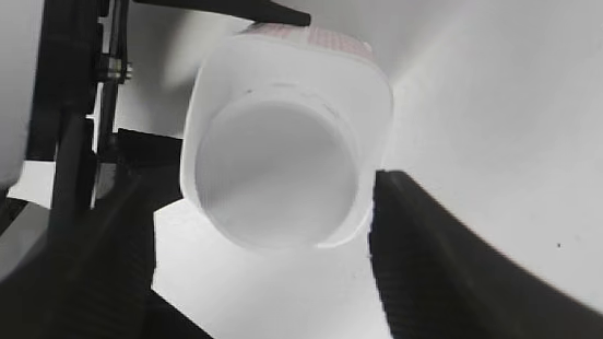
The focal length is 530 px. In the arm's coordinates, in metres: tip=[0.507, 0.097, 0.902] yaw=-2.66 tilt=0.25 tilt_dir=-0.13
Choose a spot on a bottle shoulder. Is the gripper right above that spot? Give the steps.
Bottle shoulder: at (353, 88)
Spot straight below the gripper: (266, 207)
Offset right in the image ~ 0.018 m
Offset up in the image ~ 0.021 m
Image right, in the arm's axes = (cos(yaw), sin(yaw)) = (cos(-2.66), sin(-2.66)) = (-0.886, -0.463)
Image up, in the arm's axes = (-sin(yaw), cos(yaw)) = (0.463, -0.886)
Move = offset right * image right + offset up * image up = 0.018 * (-0.886, -0.463) + 0.021 * (0.463, -0.886) = (-0.006, -0.027) m
Target = tip + move = (0.507, 0.097) + (-0.006, -0.027) = (0.501, 0.070) m
Distance to move = sqrt((-0.006)**2 + (-0.027)**2) = 0.028 m
Lined up (within 0.02 m)? 0.028 >= 0.02, so no
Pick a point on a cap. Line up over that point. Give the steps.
Cap: at (282, 171)
Spot straight below the gripper: (266, 207)
Offset right in the image ~ 0.003 m
Offset up in the image ~ 0.008 m
Image right, in the arm's axes = (cos(yaw), sin(yaw)) = (cos(-2.66), sin(-2.66)) = (-0.886, -0.463)
Image up, in the arm's axes = (-sin(yaw), cos(yaw)) = (0.463, -0.886)
Move = offset right * image right + offset up * image up = 0.003 * (-0.886, -0.463) + 0.008 * (0.463, -0.886) = (0.001, -0.008) m
Target = tip + move = (0.507, 0.097) + (0.001, -0.008) = (0.508, 0.089) m
Distance to move = sqrt(0.001**2 + (-0.008)**2) = 0.008 m
Lined up before moving (within 0.02 m)? 0.008 < 0.02, so yes
